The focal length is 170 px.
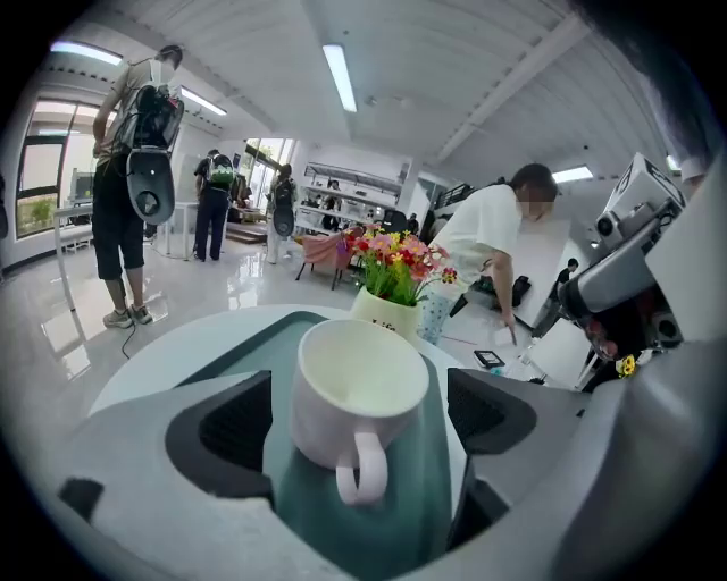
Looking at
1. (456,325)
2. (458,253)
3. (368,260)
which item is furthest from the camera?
(456,325)

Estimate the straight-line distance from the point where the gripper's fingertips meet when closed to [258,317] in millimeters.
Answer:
226

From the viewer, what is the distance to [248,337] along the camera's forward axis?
0.640 ft

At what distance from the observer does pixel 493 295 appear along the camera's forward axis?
4147 millimetres

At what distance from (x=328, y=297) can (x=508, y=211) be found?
71.70 inches

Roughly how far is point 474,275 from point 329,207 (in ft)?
10.762

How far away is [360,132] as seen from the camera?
9.067 ft

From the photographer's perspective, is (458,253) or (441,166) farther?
(441,166)

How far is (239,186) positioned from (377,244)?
20.576ft

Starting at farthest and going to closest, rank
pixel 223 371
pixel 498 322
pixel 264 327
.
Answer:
pixel 498 322
pixel 264 327
pixel 223 371

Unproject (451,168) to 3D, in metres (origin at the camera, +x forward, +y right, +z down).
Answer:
(2.981, 1.878, -2.580)

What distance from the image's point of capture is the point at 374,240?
234 mm

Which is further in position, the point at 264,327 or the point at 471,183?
the point at 471,183

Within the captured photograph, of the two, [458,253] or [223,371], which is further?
[458,253]

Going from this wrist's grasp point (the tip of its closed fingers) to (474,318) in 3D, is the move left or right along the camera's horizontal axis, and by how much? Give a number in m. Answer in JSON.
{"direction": "right", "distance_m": 1.979}

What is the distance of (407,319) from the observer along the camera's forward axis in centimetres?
27.2

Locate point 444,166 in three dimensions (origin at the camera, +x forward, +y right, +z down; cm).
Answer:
(298.7, 172.5, -261.7)

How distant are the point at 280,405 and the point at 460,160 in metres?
4.239

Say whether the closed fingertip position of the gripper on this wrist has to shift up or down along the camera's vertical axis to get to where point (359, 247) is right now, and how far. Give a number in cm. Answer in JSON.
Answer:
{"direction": "up", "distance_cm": 11.8}

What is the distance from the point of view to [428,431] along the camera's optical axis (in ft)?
0.456

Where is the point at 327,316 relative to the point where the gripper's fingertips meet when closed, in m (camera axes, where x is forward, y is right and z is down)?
(0.189, -0.072, -0.005)

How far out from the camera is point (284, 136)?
3.081m

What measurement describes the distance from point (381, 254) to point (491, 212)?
2.293 ft

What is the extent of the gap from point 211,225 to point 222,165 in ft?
2.636

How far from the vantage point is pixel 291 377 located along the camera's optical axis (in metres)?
0.170

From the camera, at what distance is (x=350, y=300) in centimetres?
211.0

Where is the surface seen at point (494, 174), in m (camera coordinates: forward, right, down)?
(2.600, 2.680, -2.354)
